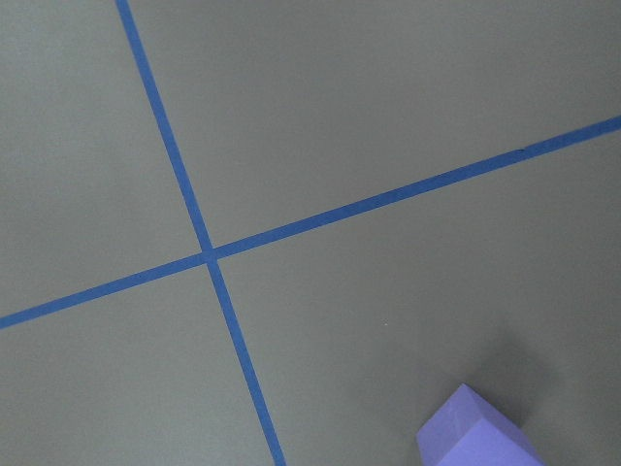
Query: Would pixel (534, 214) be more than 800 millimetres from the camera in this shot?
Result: No
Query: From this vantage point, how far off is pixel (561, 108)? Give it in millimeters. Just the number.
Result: 344
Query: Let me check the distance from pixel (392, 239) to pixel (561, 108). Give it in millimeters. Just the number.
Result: 162
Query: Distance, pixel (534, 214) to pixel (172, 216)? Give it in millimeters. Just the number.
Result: 296
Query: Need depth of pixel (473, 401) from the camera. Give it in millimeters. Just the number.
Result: 338
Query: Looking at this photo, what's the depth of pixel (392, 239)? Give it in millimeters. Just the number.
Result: 368
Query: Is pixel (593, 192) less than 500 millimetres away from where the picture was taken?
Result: Yes
